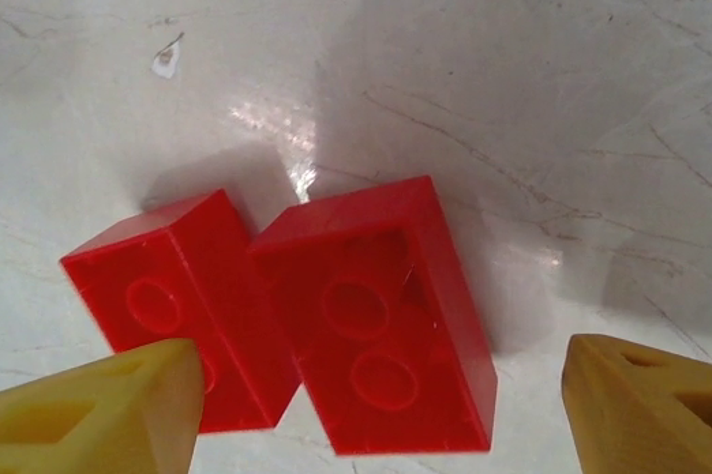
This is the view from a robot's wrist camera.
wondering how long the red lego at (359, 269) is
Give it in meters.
Roughly 0.05 m.

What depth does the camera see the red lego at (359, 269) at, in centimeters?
Roughly 9 cm.

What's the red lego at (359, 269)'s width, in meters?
Roughly 0.04 m.

